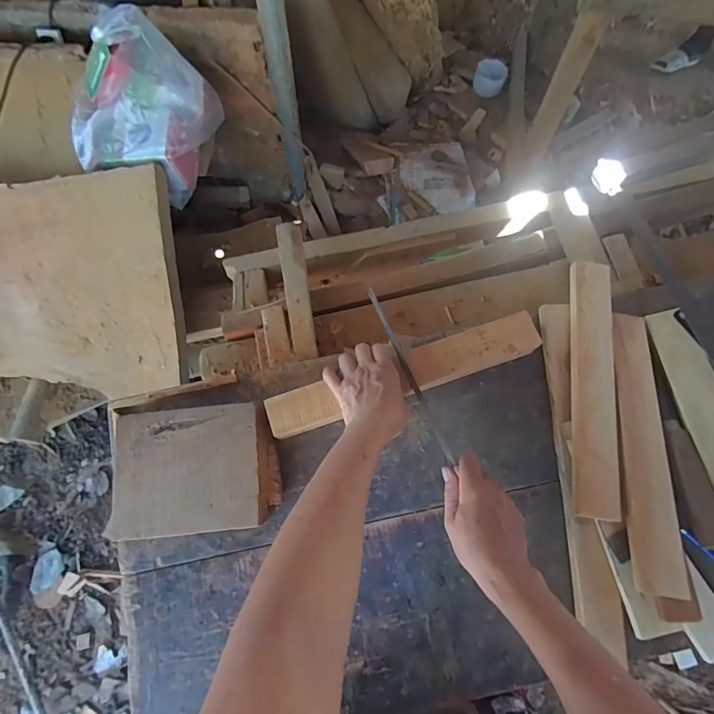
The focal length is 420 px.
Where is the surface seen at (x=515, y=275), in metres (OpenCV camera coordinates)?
(0.258, -0.132, 0.691)

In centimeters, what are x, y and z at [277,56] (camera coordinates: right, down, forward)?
(-19.8, -74.3, 105.5)

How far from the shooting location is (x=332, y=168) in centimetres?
143.9

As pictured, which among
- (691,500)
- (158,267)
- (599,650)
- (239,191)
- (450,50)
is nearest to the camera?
(599,650)

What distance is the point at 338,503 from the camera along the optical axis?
1.033ft

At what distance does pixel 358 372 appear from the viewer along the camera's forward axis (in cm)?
47.8

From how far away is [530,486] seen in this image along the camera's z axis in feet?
1.67

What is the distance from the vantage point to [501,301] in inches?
26.10

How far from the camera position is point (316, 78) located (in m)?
1.34

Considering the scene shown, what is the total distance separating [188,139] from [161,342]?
459mm

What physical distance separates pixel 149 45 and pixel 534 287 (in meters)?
0.86

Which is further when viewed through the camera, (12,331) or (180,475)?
(12,331)

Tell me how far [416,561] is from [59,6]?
1.47 m

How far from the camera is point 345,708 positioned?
44.2 cm

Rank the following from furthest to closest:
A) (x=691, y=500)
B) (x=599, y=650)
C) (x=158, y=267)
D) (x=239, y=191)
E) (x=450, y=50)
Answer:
(x=450, y=50)
(x=239, y=191)
(x=158, y=267)
(x=691, y=500)
(x=599, y=650)

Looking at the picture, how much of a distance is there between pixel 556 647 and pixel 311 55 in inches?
58.77

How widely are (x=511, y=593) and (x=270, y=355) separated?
0.40 metres

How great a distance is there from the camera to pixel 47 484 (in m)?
1.24

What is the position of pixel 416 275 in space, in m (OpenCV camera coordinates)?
(0.098, -0.132, 0.691)

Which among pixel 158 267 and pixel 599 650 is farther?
pixel 158 267

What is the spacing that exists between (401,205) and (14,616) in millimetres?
1705

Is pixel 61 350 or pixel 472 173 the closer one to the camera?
pixel 61 350

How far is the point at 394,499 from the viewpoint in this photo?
506 millimetres
